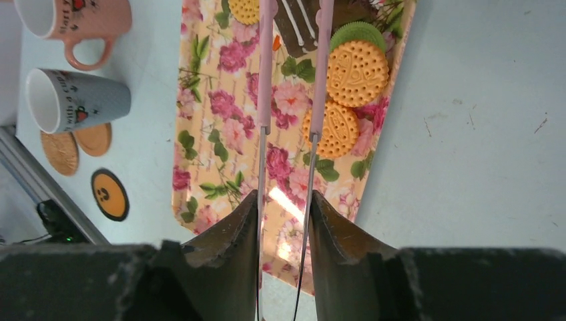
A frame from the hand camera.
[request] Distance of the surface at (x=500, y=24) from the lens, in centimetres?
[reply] The camera is 18.5 centimetres from the surface at (x=500, y=24).
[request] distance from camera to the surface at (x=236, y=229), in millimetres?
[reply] Its depth is about 92 millimetres.
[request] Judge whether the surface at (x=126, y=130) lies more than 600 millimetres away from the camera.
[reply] No
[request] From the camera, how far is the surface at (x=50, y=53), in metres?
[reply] It's about 0.432 metres away.
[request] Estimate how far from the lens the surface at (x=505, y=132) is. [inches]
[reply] 7.7 inches or so.
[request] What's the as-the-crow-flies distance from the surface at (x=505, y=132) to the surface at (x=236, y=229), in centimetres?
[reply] About 20.1 centimetres.
